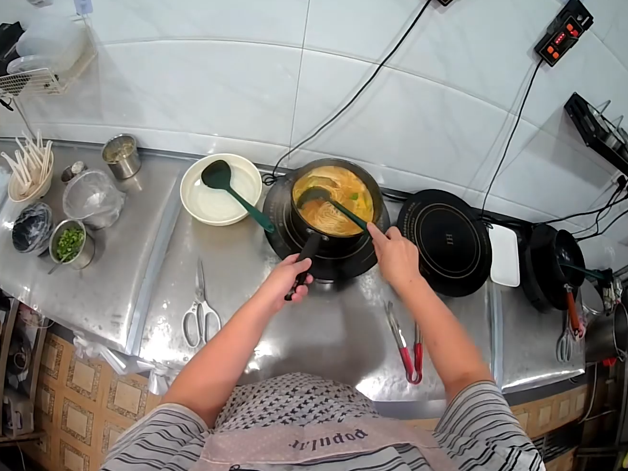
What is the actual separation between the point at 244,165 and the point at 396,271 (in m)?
0.497

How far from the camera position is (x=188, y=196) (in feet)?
2.362

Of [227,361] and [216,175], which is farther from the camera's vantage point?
[216,175]

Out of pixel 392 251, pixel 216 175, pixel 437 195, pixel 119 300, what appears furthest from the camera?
pixel 437 195

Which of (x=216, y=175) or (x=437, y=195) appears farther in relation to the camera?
(x=437, y=195)

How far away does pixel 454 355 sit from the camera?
0.388m

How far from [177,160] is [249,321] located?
0.649 metres

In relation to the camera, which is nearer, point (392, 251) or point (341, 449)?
point (341, 449)

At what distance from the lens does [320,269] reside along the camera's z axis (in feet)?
2.804

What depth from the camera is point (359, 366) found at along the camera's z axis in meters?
0.666

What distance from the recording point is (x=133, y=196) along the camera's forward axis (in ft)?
2.470

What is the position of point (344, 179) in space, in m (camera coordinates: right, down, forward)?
(0.077, -0.137, 0.709)

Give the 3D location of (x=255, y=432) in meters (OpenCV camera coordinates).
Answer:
(-0.056, 0.201, 0.245)

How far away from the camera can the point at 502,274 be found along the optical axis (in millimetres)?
825

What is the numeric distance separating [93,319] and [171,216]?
0.371 metres

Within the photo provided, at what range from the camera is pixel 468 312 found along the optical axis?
29.89 inches

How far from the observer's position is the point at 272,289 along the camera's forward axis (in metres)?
0.457

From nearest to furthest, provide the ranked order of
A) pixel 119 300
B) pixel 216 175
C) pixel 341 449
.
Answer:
pixel 341 449, pixel 119 300, pixel 216 175

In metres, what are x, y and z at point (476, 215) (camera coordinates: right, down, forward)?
(0.510, -0.056, 0.819)

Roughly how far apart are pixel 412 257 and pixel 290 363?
36.8 centimetres

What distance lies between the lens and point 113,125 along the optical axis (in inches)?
27.49

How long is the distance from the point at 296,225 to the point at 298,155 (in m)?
0.203

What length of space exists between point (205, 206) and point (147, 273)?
23.9 centimetres
